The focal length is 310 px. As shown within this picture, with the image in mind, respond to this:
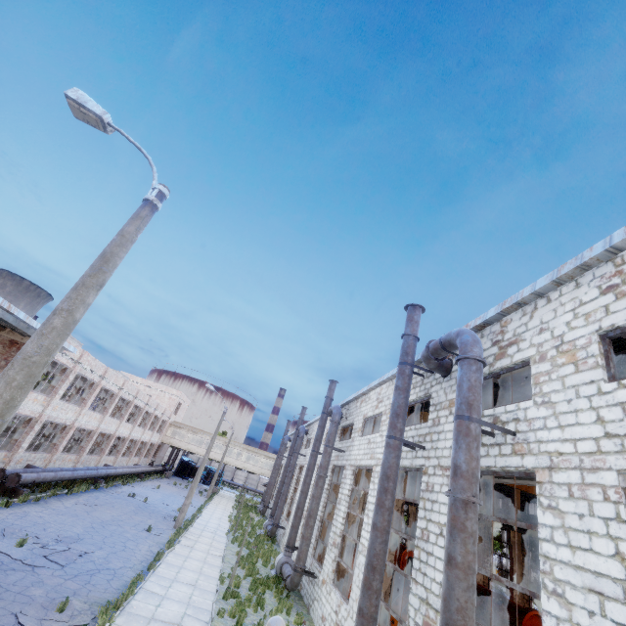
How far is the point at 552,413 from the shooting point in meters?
6.49

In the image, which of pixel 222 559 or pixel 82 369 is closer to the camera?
pixel 222 559

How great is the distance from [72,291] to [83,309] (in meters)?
0.27

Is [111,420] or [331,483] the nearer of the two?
[331,483]

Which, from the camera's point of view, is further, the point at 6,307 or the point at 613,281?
the point at 6,307

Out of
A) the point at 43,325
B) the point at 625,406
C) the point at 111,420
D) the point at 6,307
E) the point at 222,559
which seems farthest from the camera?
the point at 111,420

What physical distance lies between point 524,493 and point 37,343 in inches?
1399

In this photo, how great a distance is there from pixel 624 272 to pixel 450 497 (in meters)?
5.67

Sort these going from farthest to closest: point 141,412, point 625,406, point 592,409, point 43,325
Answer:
point 141,412 > point 592,409 > point 625,406 > point 43,325

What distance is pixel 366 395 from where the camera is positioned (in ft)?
62.5

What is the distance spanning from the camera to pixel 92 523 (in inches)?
709

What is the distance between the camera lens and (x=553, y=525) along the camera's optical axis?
568 cm

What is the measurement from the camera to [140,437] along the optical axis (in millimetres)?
40375

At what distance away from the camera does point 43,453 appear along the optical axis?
22469mm

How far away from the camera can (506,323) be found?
29.1 feet

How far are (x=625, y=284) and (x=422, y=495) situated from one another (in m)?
7.85

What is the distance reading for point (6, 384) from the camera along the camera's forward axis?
11.9 feet

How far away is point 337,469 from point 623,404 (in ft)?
61.7

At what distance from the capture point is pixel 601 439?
17.7 ft

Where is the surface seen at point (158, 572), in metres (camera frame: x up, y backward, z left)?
(-12.05, -14.52, 7.15)

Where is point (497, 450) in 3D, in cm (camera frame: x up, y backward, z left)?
(-332, -756, -445)

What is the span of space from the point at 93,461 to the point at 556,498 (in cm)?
3694

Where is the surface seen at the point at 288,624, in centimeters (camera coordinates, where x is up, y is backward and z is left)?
(-1297, -1303, 104)
